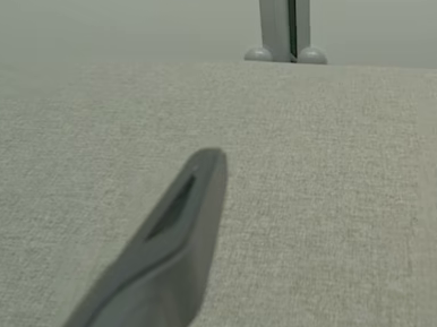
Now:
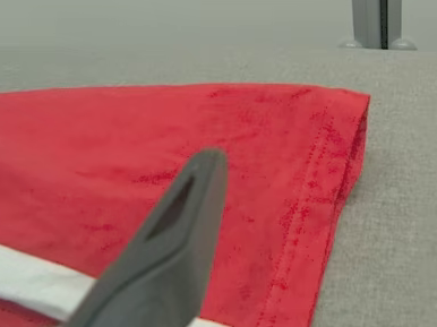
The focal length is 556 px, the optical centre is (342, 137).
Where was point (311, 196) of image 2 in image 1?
hidden
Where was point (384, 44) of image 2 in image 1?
[293, 53]
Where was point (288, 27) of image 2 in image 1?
[193, 33]
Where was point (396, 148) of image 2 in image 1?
[273, 173]
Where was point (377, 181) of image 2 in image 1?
[248, 209]
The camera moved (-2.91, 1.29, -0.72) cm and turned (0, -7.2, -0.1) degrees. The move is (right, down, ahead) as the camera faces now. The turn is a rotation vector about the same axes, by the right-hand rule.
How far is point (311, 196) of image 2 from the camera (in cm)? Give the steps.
Match in image 1: hidden, so can't triangulate
Depth ≈ 24.3 cm
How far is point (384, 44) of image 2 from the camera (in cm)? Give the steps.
Match in image 1: (293, 53)
Lens distortion: small
Corrected for the turn = (293, 53) rotated by (0, 7.2, 0.1) degrees = (363, 53)
Disparity in x = 363 - 384 = -21 px
Pixels from centre = 363 - 342 = 21 px
Depth = (focal length · move right - pixels from centre · move ahead) / disparity = (556 · (-2.91) - 21 · (-0.72)) / (-21) = (-1617.96 - (-15.12)) / (-21) = -1602.84 / (-21) = 76.3 cm
